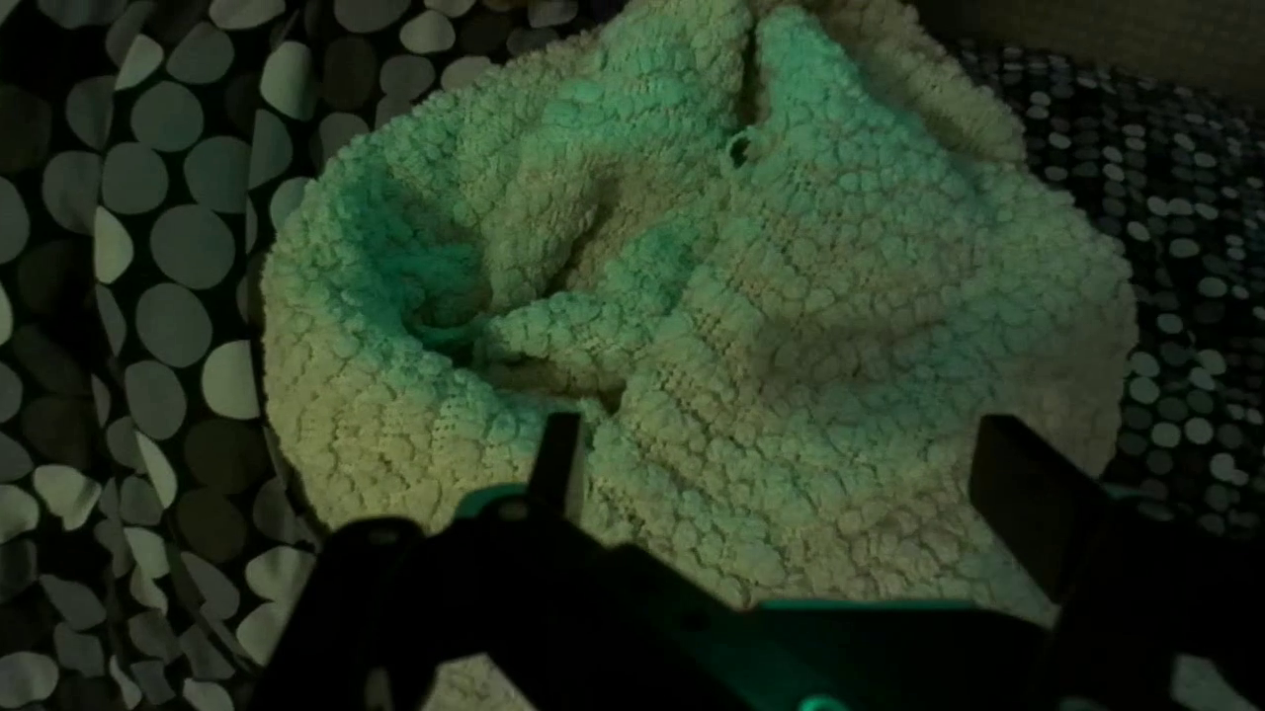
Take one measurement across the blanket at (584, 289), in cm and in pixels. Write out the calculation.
Real span ≈ 34.5 cm
Edges: (265, 272), (1136, 320)
Span in the image = √((1136 − 265)² + (320 − 272)²) = 872 px
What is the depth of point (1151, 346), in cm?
33.1
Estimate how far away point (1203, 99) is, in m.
0.431
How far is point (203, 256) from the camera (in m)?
0.414
